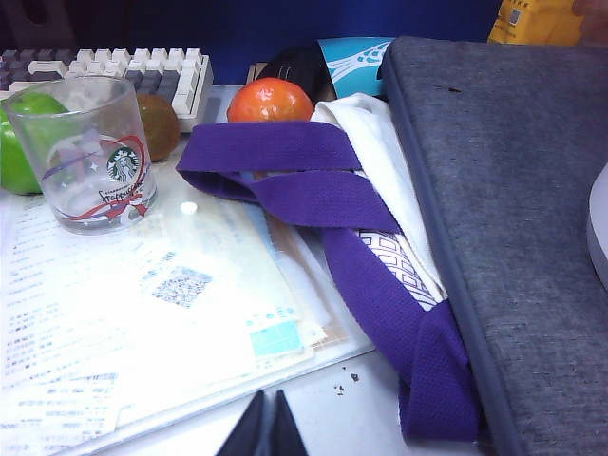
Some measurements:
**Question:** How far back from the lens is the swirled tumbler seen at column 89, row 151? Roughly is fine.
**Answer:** 273 millimeters

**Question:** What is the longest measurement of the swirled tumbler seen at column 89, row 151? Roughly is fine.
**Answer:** 109 millimeters

